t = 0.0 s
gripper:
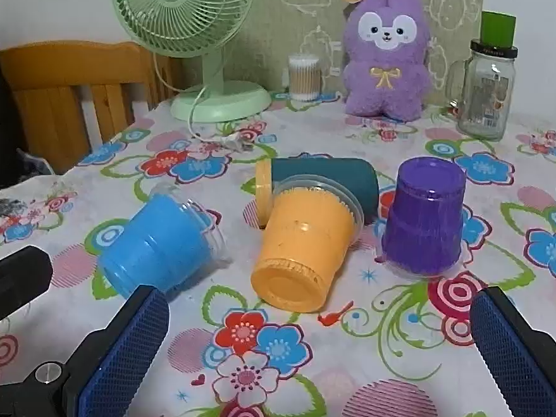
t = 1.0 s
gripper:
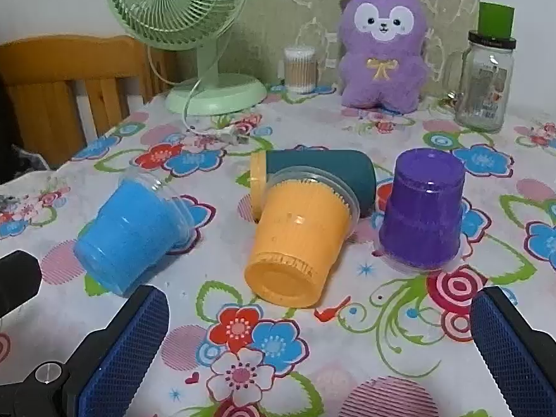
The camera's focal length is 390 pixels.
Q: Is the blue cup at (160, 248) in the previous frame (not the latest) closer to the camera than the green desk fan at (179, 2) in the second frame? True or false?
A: True
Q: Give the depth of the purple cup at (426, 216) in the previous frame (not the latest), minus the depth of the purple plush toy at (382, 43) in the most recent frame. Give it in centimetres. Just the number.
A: -27
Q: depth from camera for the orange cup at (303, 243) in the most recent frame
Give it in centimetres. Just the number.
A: 25
